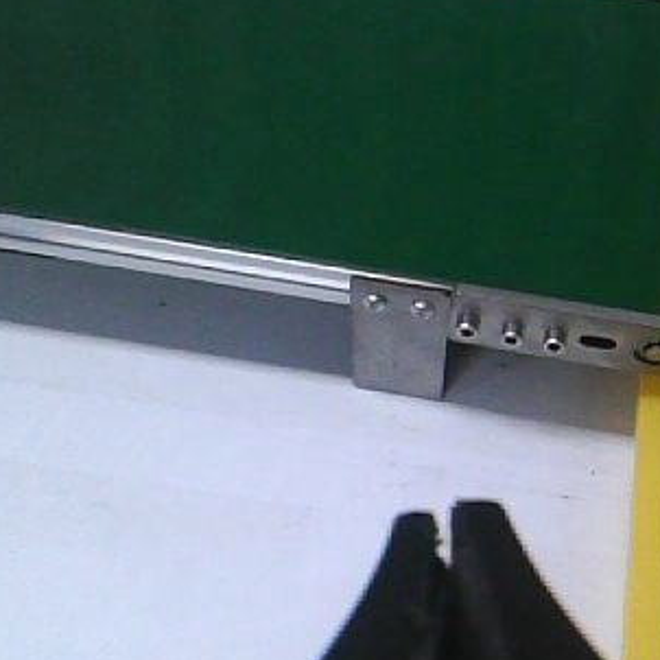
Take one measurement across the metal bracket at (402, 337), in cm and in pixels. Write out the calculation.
Physical span: about 3.3 cm
Opposite edges: (352, 333), (446, 341)
Span in the image = sqrt((446 - 352)^2 + (341 - 333)^2) = 94 px
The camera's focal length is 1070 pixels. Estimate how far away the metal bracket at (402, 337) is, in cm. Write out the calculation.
Distance from the camera = focal length * physical span / span in the image = 1070 * 3.3 / 94 = 37.6 cm
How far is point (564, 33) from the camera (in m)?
0.409
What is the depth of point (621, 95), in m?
0.393
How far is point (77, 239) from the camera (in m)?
0.353
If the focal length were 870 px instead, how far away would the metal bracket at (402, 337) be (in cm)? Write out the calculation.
Distance from the camera = focal length * physical span / span in the image = 870 * 3.3 / 94 = 30.5 cm
